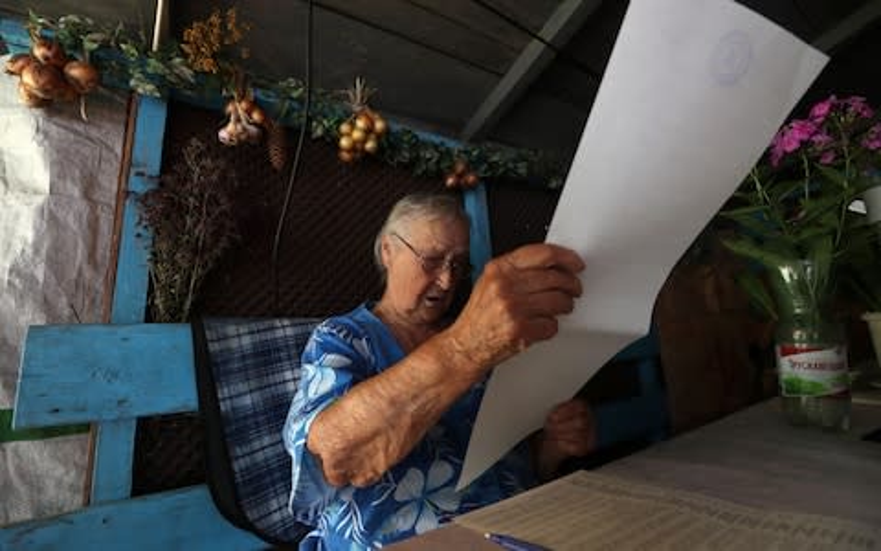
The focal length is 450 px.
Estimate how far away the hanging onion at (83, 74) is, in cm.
71.2
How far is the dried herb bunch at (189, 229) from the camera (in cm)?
79.9
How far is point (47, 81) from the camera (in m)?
0.69
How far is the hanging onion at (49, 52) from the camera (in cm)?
69.6
